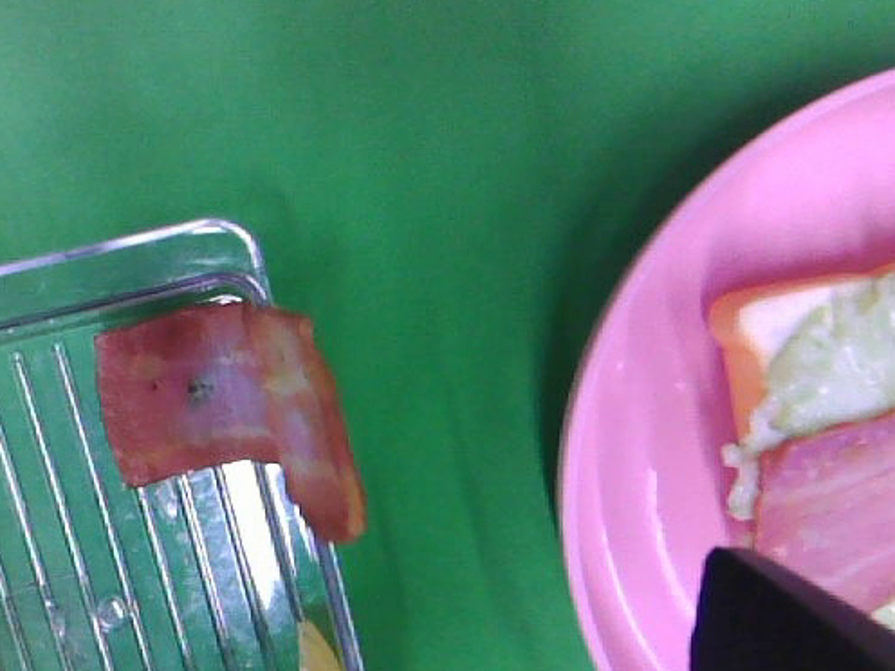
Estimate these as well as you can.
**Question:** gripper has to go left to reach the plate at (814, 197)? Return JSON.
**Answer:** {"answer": false}

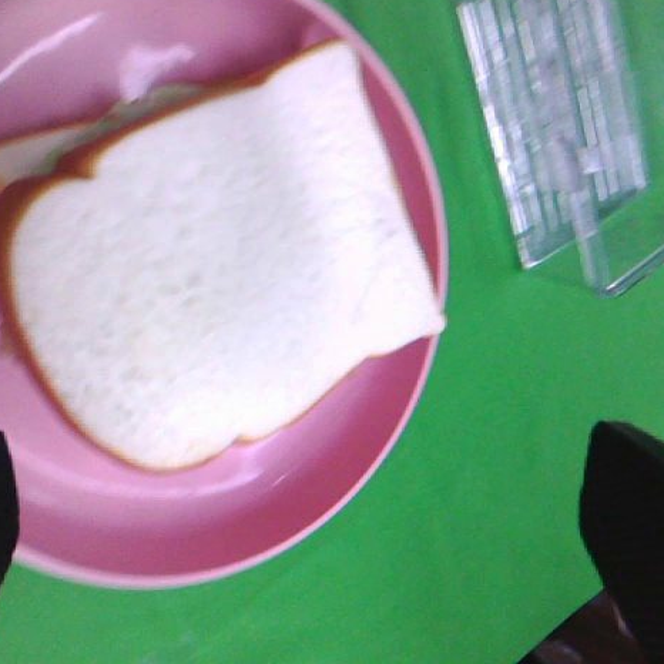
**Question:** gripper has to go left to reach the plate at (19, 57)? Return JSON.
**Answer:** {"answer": true}

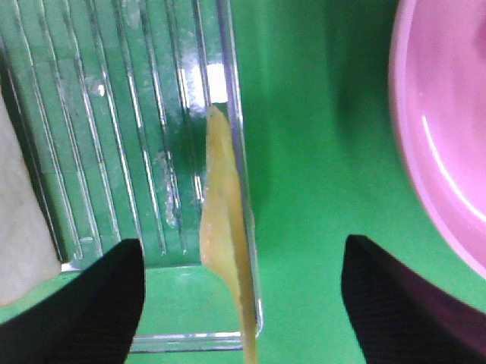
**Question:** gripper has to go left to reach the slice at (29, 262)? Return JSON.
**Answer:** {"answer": true}

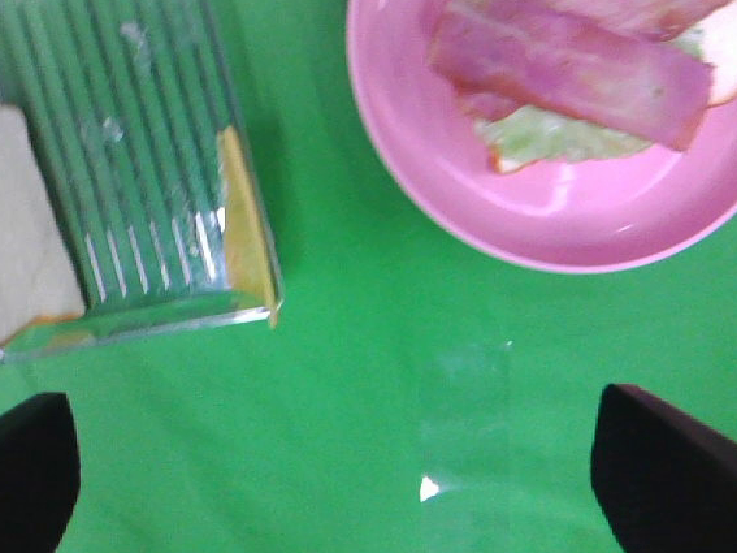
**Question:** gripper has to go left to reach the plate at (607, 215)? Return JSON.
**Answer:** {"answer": false}

